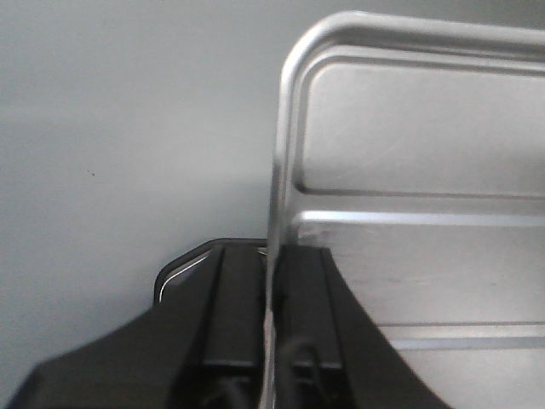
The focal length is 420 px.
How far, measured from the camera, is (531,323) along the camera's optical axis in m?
0.156

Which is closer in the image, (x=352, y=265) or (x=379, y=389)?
(x=379, y=389)

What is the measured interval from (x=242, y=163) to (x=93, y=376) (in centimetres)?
102.6

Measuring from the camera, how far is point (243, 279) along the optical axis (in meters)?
0.104

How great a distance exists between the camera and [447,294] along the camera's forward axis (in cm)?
14.7

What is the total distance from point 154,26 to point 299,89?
3.442ft

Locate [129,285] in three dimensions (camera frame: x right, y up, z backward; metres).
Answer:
(-0.298, -0.224, -0.946)

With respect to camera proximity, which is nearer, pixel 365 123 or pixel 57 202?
pixel 365 123

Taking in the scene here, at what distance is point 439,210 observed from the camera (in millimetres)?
140

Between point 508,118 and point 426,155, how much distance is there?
30 mm

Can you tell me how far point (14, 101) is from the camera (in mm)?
1056

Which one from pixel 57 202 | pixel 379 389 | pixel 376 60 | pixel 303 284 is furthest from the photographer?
pixel 57 202

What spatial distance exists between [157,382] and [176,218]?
0.873 m

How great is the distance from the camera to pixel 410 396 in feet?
0.209

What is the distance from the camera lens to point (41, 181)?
103.4cm

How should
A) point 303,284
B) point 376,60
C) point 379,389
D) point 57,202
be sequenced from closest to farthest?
point 379,389 → point 303,284 → point 376,60 → point 57,202

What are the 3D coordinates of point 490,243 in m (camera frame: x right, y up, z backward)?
(0.077, -0.019, -0.144)

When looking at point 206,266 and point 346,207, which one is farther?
point 346,207

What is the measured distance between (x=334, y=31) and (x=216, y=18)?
1030 millimetres

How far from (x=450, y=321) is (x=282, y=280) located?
0.268 ft

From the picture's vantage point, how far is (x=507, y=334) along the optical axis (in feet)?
0.508

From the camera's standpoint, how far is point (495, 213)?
0.467 feet

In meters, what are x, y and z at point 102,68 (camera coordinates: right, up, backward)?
(-0.402, 0.294, -1.060)
